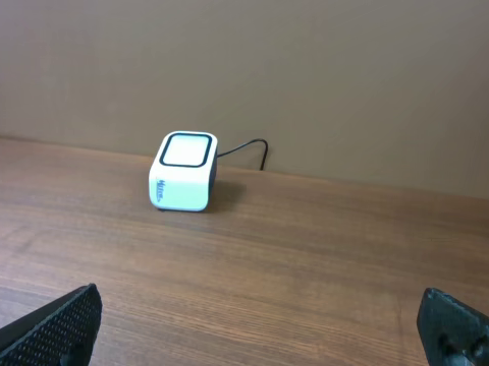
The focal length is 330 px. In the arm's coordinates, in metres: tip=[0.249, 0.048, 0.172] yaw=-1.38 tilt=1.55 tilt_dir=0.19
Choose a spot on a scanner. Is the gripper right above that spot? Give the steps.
Scanner: at (183, 170)
Going straight down, the gripper lands: below the picture
Error right in the picture ≈ -0.108 m
Error up in the picture ≈ 0.370 m
Picture right, in the arm's axes = (cos(yaw), sin(yaw)) = (cos(-1.38), sin(-1.38)) = (0.190, -0.982)
Picture up, in the arm's axes = (-sin(yaw), cos(yaw)) = (0.982, 0.190)
Move = error right × picture right + error up × picture up = -0.108 × (0.190, -0.982) + 0.370 × (0.982, 0.190) = (0.343, 0.176) m
Target = tip + move = (0.249, 0.048) + (0.343, 0.176) = (0.592, 0.224) m
Distance to move = √(0.343² + 0.176²) = 0.386 m
Lined up (within 0.02 m)? 0.386 ≥ 0.02, so no
